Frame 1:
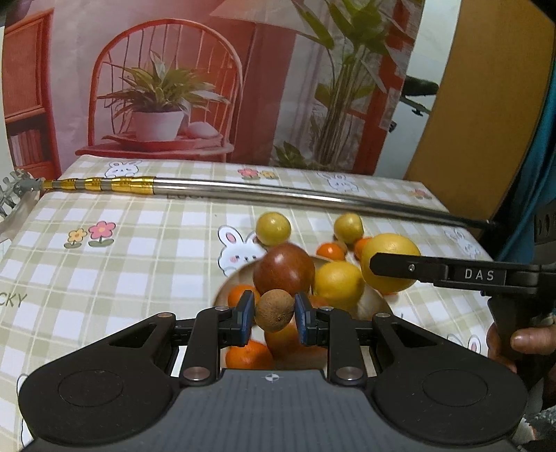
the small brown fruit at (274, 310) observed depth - 13 cm.
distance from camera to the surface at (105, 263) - 28 cm.
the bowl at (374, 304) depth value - 28 cm.
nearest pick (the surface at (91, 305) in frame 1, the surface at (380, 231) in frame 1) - The surface at (91, 305) in frame 1.
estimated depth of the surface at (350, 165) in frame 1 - 88 cm.
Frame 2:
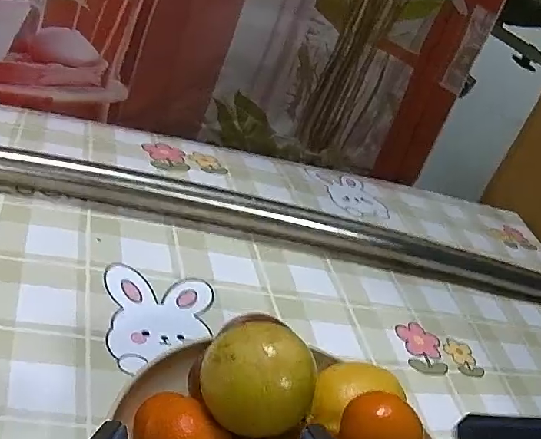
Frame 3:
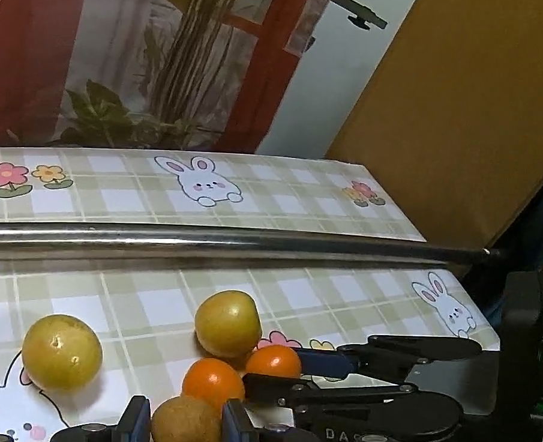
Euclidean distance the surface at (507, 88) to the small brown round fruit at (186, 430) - 67 cm.
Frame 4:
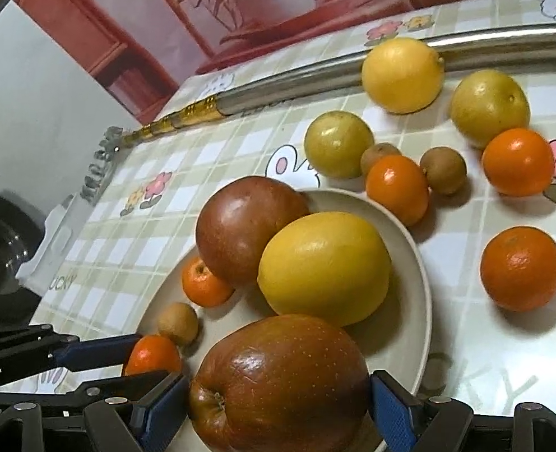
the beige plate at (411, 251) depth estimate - 20 cm.
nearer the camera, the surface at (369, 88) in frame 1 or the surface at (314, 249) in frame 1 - The surface at (314, 249) in frame 1.
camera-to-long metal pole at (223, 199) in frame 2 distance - 46 cm.
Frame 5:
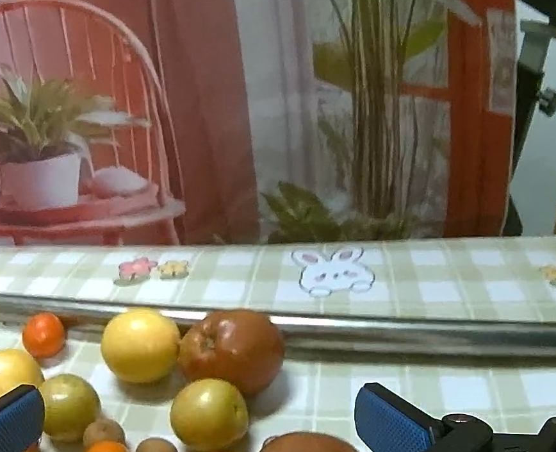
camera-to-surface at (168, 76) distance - 65 cm.
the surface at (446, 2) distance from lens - 60 cm.
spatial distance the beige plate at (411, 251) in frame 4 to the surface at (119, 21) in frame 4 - 87 cm.
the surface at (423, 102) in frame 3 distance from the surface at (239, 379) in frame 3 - 57 cm.
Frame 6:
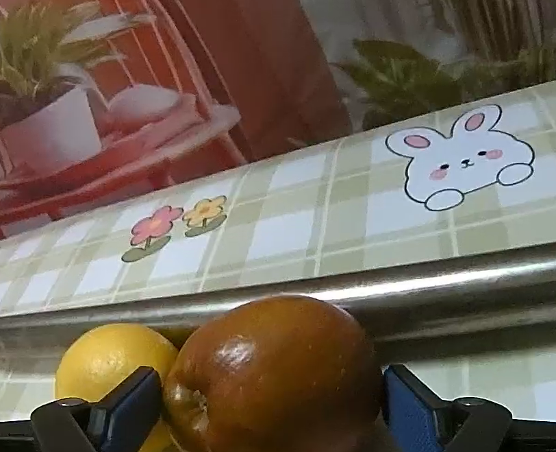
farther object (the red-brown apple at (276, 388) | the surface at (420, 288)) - The surface at (420, 288).
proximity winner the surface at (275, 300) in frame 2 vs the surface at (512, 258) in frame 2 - The surface at (275, 300) in frame 2.
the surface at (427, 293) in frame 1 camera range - 34 cm.
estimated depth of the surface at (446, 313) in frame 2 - 49 cm.
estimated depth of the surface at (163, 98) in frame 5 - 67 cm.
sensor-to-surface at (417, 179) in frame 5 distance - 71 cm.
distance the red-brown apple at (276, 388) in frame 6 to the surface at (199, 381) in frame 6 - 2 cm.
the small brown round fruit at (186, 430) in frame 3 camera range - 13 cm.
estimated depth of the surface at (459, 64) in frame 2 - 91 cm.
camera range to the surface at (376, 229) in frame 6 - 26 cm.
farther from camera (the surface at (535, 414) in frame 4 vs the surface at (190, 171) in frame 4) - The surface at (190, 171) in frame 4.
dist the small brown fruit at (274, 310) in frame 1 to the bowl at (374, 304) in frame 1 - 19 cm.
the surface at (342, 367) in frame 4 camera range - 12 cm.
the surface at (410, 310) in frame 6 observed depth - 18 cm.
